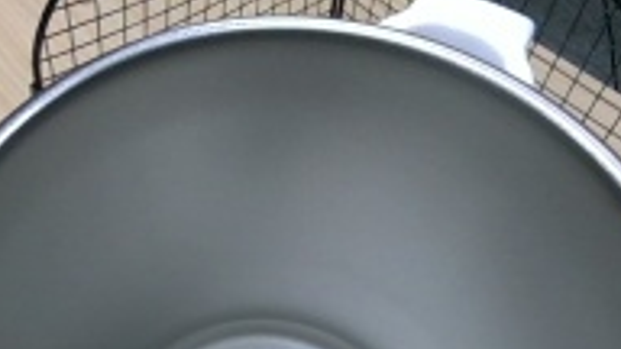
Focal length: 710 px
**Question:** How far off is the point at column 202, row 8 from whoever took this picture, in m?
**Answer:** 0.498 m.

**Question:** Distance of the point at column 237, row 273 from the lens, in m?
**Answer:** 0.096 m.

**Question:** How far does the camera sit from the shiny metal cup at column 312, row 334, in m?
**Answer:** 0.101 m.

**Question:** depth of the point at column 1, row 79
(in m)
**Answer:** 0.439 m.

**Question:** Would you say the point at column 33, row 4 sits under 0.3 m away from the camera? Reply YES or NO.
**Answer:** NO.

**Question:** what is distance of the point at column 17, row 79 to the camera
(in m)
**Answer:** 0.440 m.

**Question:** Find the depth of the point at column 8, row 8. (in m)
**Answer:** 0.483 m.

